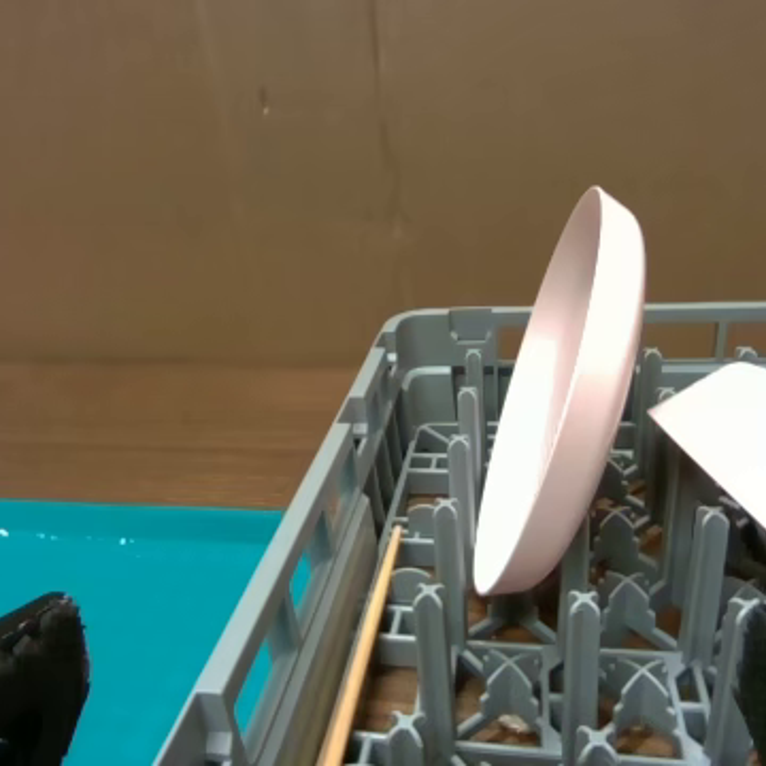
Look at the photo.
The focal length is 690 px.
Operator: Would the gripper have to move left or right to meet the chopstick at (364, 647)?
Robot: left
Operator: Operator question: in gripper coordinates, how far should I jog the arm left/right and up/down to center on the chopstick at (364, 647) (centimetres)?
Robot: left 2.1 centimetres and down 16.2 centimetres
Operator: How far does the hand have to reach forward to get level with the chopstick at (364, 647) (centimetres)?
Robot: 15.6 centimetres
